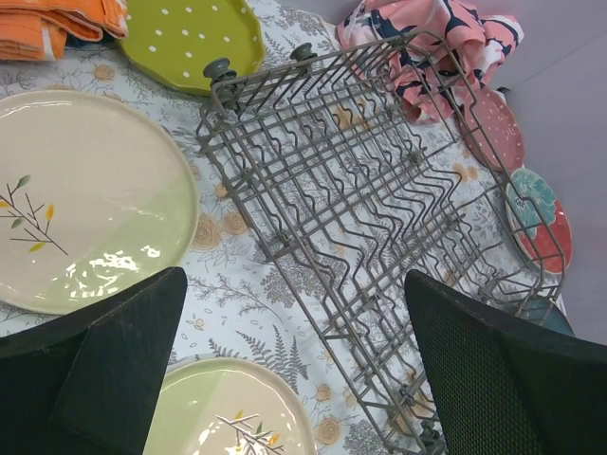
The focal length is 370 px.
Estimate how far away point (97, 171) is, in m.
0.347
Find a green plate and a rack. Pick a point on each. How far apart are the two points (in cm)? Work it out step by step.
Green plate: pixel (175, 35), depth ≈ 42.9 cm
Rack: pixel (348, 193), depth ≈ 51.3 cm
Difference in the image plane ≈ 27.6 cm
Depth difference = 51.3 − 42.9 = 8.4 cm
Total distance = √(difference in the image plane² + depth difference²) = √(27.6² + 8.4²) = 28.8 cm
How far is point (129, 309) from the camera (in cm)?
10.1
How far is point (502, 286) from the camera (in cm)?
64.0
